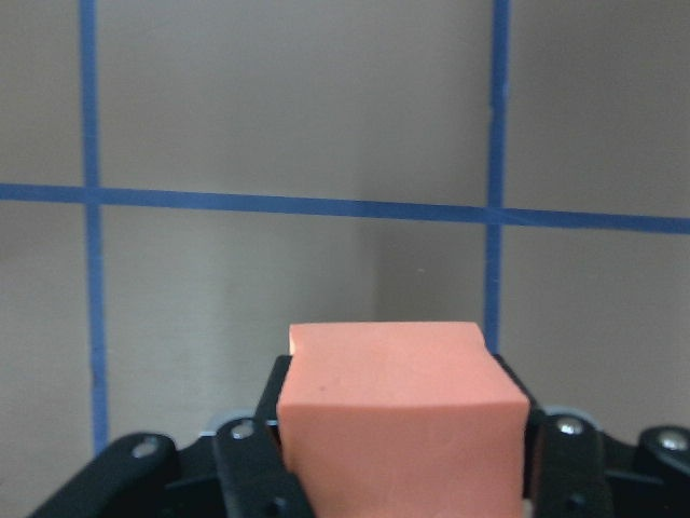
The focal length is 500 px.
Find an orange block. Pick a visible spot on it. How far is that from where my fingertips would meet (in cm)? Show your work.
Where the fingertips would meet: at (390, 380), depth ≈ 15.9 cm
Orange block: at (401, 416), depth ≈ 12.0 cm
Ahead = object depth - fingertip depth = 12.0 - 15.9 = -3.9 cm
Right of the fingertips ≈ 0.0 cm
Down from the fingertips ≈ -0.1 cm
Total distance = √(ahead² + right² + down²) = √((-3.9)² + 0.0² + (-0.1)²) = 3.9 cm
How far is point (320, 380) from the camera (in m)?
0.13
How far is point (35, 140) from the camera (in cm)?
29.0
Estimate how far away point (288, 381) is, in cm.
13.1
